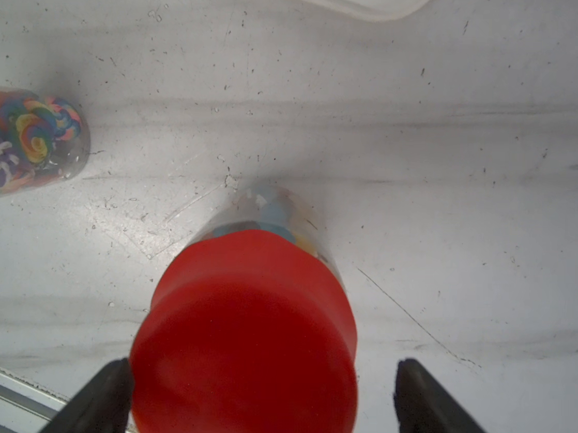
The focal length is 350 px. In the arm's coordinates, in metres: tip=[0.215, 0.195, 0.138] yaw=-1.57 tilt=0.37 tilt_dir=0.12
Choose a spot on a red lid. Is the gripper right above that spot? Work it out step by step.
Red lid: at (245, 354)
Going straight down, the gripper lands at: (265, 378)
Error right in the picture ≈ -0.004 m
Error up in the picture ≈ 0.014 m
Picture right, in the arm's axes = (cos(yaw), sin(yaw)) = (cos(-1.57), sin(-1.57)) = (0.001, -1.000)
Picture up, in the arm's axes = (-sin(yaw), cos(yaw)) = (1.000, 0.001)
Move = error right * picture right + error up * picture up = -0.004 * (0.001, -1.000) + 0.014 * (1.000, 0.001) = (0.014, 0.004) m
New position = tip + move = (0.215, 0.195) + (0.014, 0.004) = (0.229, 0.199) m
Distance to move = sqrt(0.014^2 + 0.004^2) = 0.015 m
Lined up (within 0.02 m)? 0.015 < 0.02, so yes
